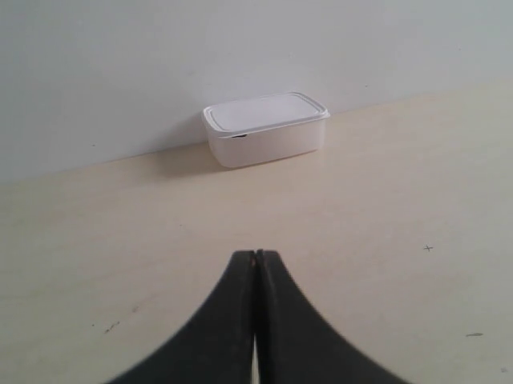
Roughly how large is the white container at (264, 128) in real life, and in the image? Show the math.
Physical size ≈ 19.0 cm
Edges: (207, 141), (329, 114)
Size in the image = √((329 − 207)² + (141 − 114)²) = 125 px
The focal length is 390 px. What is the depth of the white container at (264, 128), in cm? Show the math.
Depth = focal length × physical size ÷ size in the image = 390 × 19.0 ÷ 125 = 59.3 cm
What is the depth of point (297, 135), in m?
0.59
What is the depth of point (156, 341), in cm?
33.6
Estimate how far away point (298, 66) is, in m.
0.68
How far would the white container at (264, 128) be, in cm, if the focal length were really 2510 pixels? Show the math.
Depth = focal length × physical size ÷ size in the image = 2510 × 19.0 ÷ 125 = 381.5 cm
